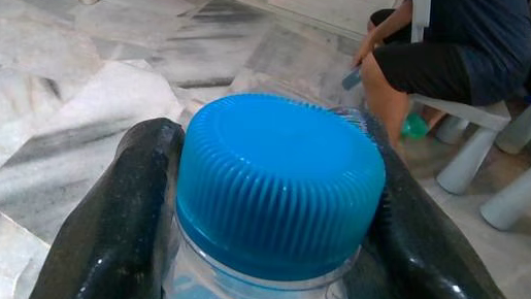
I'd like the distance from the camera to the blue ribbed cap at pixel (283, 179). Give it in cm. Estimated at 6cm.
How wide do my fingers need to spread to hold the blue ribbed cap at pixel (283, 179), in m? Close to 0.03m.
